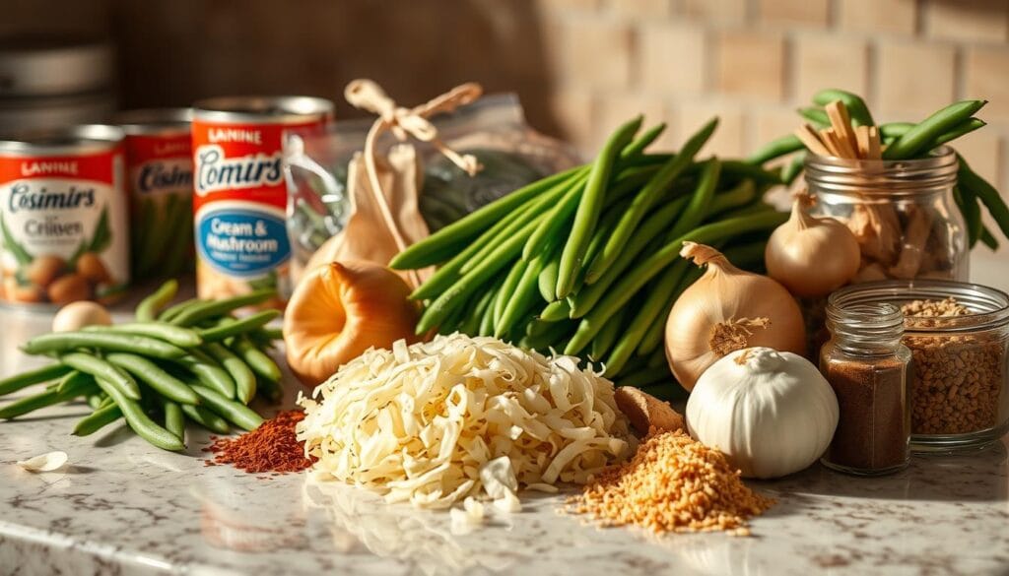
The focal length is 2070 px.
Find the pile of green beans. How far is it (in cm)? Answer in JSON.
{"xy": [593, 253], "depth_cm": 98.6}
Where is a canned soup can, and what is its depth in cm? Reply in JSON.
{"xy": [245, 189], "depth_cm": 115.1}
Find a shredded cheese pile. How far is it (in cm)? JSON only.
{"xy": [463, 421], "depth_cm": 88.7}
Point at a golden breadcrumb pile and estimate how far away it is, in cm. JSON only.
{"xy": [672, 490], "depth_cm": 85.8}
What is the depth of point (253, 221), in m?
1.156
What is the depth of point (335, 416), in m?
0.916
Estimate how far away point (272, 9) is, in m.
1.551
